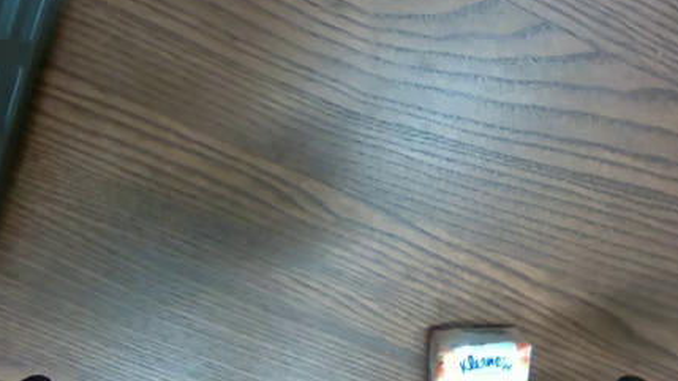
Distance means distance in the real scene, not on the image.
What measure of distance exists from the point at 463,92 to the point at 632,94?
0.092 metres

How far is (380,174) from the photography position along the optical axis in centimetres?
27.6

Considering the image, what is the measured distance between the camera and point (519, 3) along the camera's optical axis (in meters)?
0.266

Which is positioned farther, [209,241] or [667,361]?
[667,361]

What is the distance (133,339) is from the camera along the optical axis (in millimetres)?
281

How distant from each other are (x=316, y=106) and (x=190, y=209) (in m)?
0.086

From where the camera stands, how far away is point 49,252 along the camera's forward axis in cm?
26.8

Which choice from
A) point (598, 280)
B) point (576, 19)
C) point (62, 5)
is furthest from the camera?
point (598, 280)

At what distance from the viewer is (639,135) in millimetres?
284

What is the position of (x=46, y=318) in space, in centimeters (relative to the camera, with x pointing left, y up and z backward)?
(16.3, -7.1, -27.5)

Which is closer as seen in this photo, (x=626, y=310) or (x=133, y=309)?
(x=133, y=309)

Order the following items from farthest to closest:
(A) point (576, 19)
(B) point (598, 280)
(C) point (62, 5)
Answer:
(B) point (598, 280) > (A) point (576, 19) > (C) point (62, 5)

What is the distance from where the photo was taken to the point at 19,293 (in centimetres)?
27.1

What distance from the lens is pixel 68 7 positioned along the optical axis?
0.814ft

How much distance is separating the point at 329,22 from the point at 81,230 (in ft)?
0.551

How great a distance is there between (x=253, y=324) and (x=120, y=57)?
0.514 ft

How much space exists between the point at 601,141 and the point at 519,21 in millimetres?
80

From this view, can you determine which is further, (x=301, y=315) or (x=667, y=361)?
(x=667, y=361)

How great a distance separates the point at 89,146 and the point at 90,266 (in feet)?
0.213

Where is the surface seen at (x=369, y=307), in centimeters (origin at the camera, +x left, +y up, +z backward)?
(-1.7, -6.7, -29.0)

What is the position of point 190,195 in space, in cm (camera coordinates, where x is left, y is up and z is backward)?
(7.9, -0.3, -26.9)

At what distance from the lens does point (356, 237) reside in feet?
0.923

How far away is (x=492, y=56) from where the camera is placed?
27.0cm
